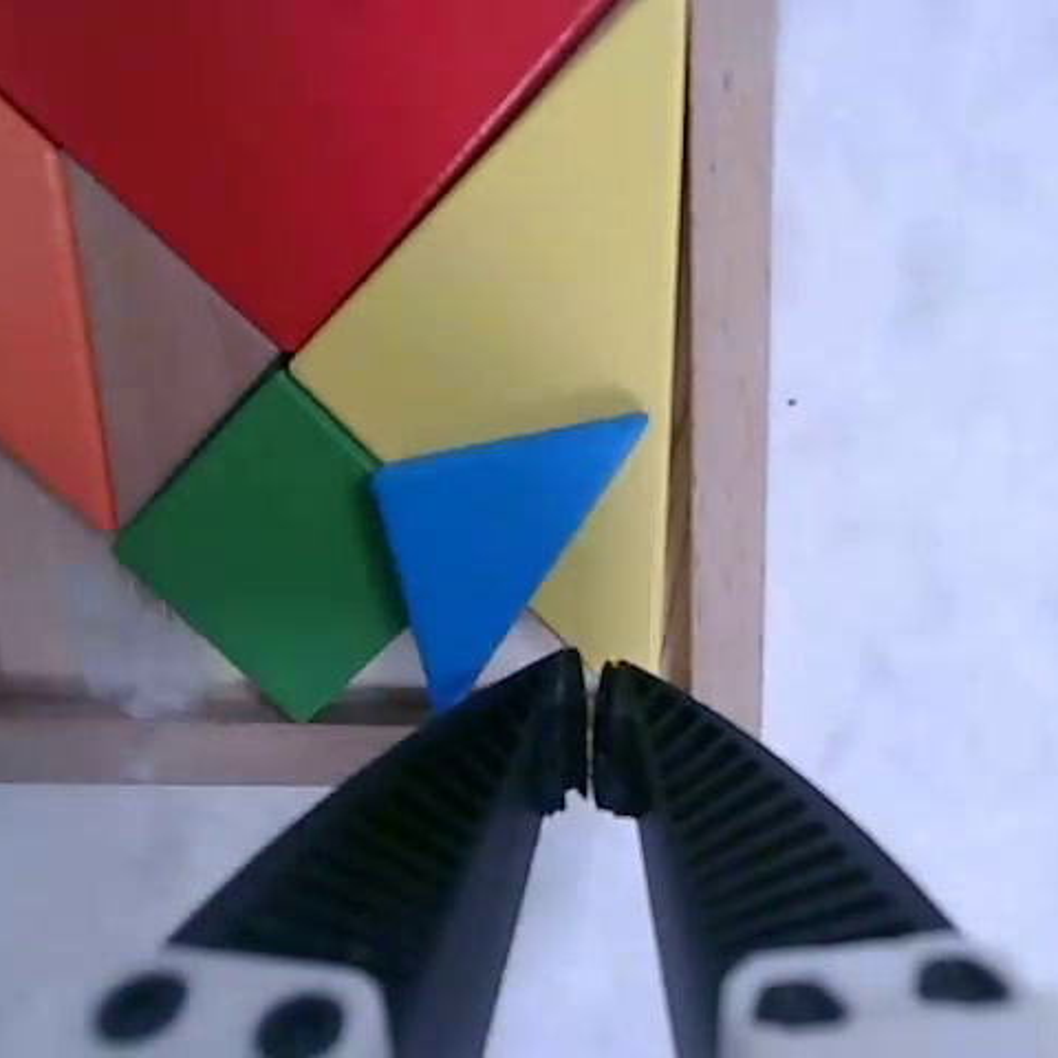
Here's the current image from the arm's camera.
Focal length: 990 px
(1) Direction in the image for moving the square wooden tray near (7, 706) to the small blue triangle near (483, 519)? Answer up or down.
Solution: up
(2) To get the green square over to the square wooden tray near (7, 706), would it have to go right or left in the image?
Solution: left
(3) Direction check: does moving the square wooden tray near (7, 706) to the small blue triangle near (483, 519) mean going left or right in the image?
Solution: right
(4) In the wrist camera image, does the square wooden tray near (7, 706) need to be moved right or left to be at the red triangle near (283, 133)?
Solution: right
